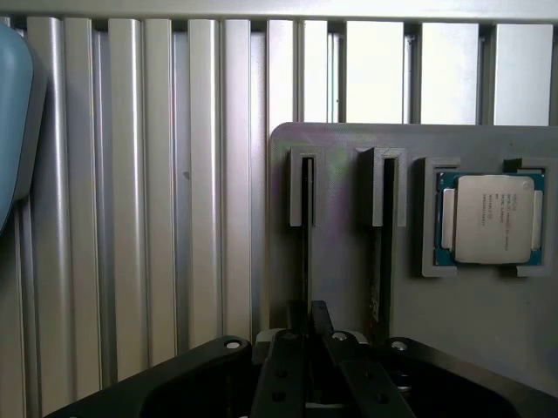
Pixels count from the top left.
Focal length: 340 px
width (the processor chip located at <491, 218>) (cm): 3.9
depth to the ram located at <307, 228> (cm): 15.8
sensor-to-grey holder located at <340, 279> distance (cm): 17.6
